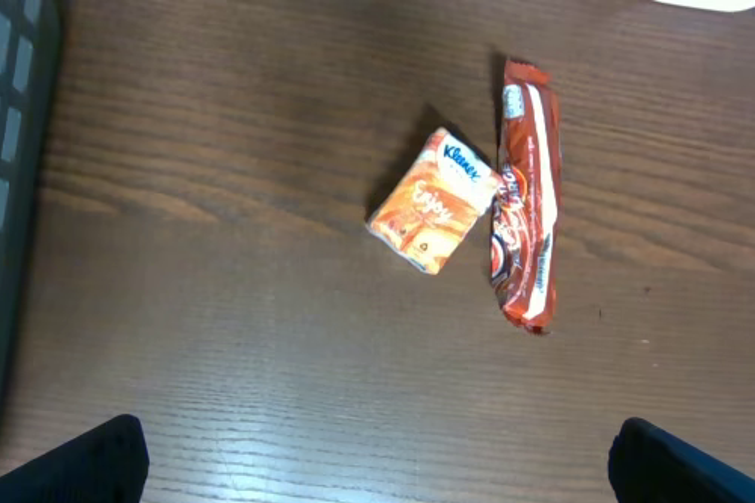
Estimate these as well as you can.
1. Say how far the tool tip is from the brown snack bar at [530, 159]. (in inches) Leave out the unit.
9.9
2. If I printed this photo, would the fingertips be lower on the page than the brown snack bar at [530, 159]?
yes
